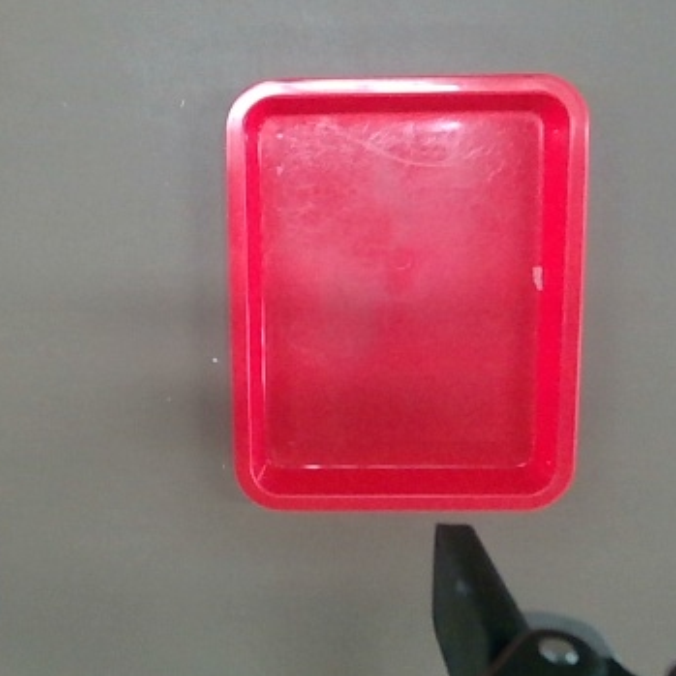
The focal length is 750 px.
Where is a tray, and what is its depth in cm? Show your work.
Pixel: (409, 210)
Edge pixels: (406, 80), (406, 508)
Apparent span = 508 - 80 = 428 px
True span: about 32.7 cm
Distance = focal length * true span / apparent span = 750 * 32.7 / 428 = 57.3 cm
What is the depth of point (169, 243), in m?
0.594
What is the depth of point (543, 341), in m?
0.584
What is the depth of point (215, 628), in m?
0.639
